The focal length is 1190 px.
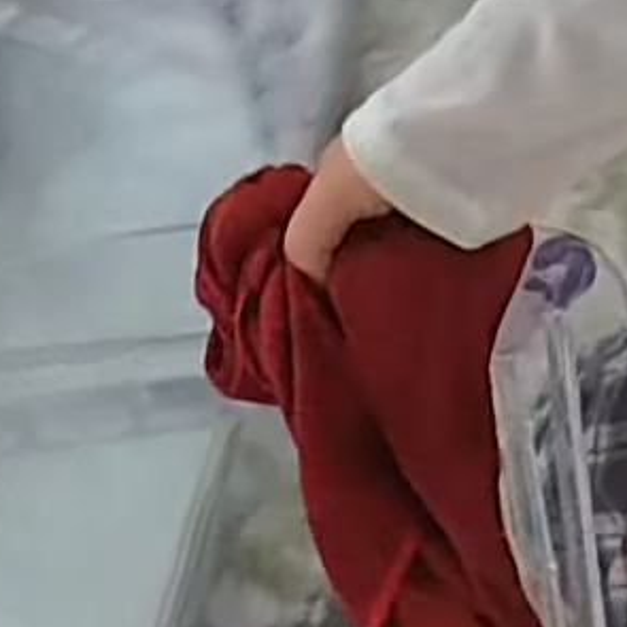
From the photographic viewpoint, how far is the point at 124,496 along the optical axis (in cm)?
124.0

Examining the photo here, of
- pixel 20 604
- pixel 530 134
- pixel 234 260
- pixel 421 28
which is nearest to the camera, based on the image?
pixel 530 134

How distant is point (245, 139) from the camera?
157.0 centimetres

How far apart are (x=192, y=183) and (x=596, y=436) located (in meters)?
1.088

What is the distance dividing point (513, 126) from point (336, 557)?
0.590 ft

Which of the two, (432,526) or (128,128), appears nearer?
(432,526)

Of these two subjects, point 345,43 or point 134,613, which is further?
point 345,43

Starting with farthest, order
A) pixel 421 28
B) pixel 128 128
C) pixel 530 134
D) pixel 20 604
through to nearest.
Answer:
pixel 421 28, pixel 128 128, pixel 20 604, pixel 530 134

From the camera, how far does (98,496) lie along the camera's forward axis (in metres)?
1.209

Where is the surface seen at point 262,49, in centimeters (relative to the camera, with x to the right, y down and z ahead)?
(-5.0, -25.6, 117.4)

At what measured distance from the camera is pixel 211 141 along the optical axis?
1.573 m

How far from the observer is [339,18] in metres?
1.698

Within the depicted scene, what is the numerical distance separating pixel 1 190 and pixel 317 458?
119.4 centimetres

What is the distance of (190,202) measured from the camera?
5.358ft

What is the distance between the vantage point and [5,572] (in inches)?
45.75

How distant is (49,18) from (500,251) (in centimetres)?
85.2

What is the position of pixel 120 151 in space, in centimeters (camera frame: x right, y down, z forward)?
(-25.2, -21.0, 156.5)

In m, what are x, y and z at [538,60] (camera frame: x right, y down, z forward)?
(0.079, -0.088, 0.419)

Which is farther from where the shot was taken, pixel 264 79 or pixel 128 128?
pixel 128 128

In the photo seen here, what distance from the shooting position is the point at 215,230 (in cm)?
48.9

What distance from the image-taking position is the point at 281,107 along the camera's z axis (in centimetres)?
128.3

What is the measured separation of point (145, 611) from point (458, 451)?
812 mm
